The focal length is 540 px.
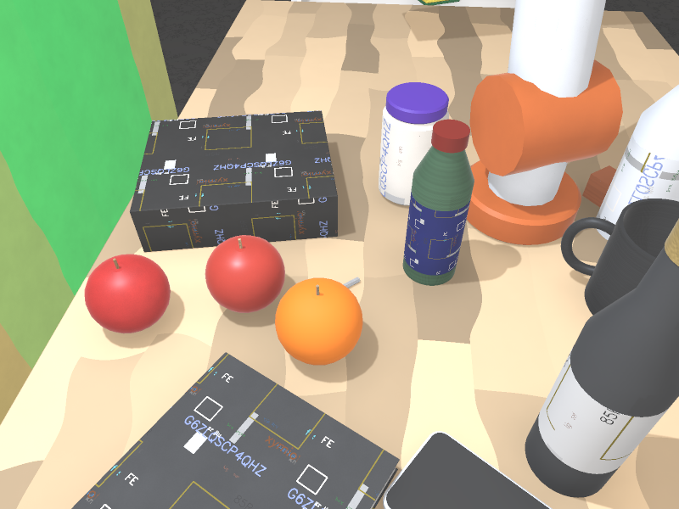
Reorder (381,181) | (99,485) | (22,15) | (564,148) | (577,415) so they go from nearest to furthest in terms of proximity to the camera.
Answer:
(577,415), (99,485), (564,148), (381,181), (22,15)

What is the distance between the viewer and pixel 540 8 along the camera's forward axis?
44.9cm

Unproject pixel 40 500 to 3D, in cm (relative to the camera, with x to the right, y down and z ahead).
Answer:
(-21.3, 17.5, 38.3)

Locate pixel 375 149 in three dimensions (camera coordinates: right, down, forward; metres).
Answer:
(0.047, -0.136, 0.698)

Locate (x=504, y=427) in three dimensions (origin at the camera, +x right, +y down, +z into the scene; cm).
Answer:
(12.9, 13.6, 42.2)

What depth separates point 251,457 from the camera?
0.387 meters

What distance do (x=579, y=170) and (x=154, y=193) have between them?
50.0 cm

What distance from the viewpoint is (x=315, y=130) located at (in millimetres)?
626

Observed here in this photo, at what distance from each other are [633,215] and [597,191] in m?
0.134

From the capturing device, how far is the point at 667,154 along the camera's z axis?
487 mm

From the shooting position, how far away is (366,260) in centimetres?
55.3

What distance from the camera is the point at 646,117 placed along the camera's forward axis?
497 millimetres

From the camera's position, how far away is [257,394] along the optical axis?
423 mm

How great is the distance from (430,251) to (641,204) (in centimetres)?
18.9

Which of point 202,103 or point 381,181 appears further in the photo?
point 202,103

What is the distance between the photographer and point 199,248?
567 mm

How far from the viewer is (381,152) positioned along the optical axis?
1.940 ft

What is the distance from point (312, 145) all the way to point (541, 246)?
272 mm

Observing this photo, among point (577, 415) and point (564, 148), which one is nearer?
point (577, 415)

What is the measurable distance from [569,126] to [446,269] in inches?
6.67

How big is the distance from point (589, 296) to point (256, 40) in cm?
71.2

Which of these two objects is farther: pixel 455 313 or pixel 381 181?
pixel 381 181

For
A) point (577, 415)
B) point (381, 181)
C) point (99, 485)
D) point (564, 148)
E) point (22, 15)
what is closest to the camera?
point (577, 415)
